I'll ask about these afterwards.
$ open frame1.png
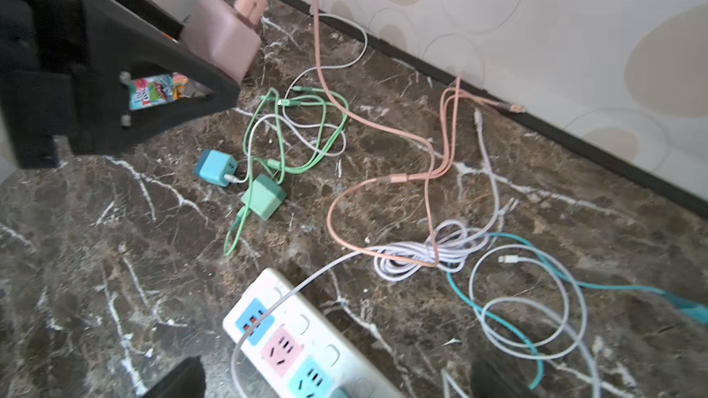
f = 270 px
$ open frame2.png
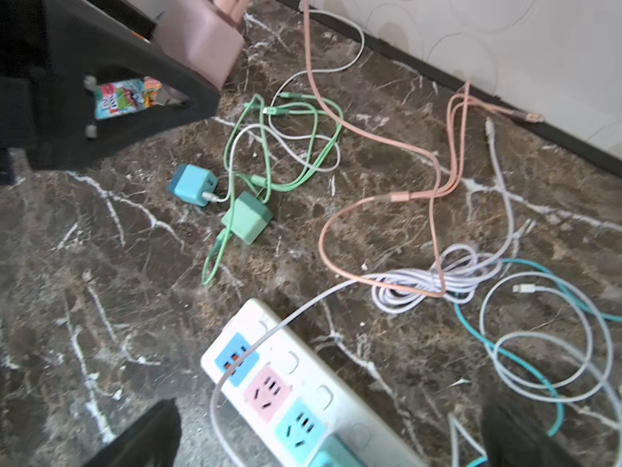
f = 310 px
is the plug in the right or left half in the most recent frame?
left
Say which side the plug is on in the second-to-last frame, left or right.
left
